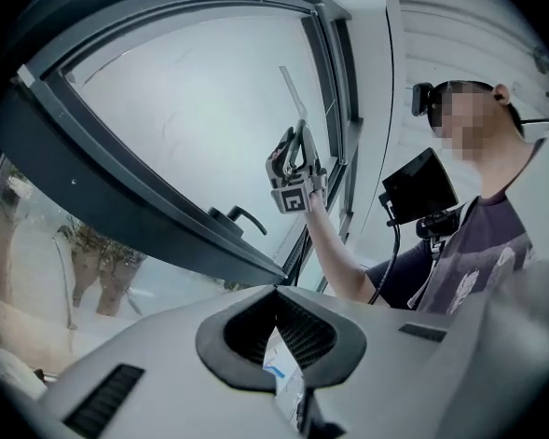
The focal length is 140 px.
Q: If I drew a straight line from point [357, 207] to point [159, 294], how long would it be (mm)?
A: Approximately 2563 mm
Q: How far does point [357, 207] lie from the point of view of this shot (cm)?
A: Approximately 216.4 cm
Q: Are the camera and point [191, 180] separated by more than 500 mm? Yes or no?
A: No
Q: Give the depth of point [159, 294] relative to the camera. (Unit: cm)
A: Approximately 30.8 cm
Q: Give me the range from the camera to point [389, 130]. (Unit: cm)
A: Approximately 101.6 cm
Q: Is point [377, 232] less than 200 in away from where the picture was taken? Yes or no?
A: Yes
